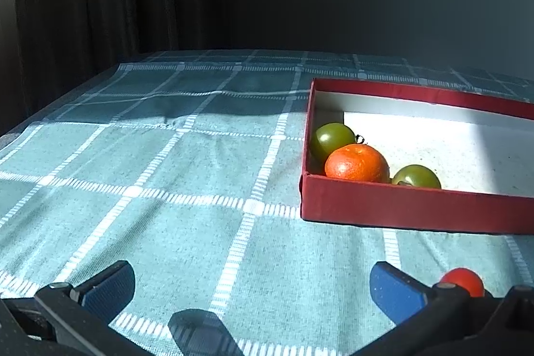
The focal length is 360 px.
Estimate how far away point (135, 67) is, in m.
0.543
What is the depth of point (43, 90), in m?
0.734
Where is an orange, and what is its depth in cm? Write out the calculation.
Position in the image: (357, 161)
Opposite edges: (326, 160), (387, 164)
Size in pixels = √((387 − 326)² + (164 − 160)²) = 61 px
True size ≈ 4.0 cm
Distance from the camera = focal length × true size / size in pixels = 360 × 4.0 / 61 = 23.6 cm
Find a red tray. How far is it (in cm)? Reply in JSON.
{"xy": [509, 151], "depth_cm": 29.1}
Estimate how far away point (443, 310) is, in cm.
7.8
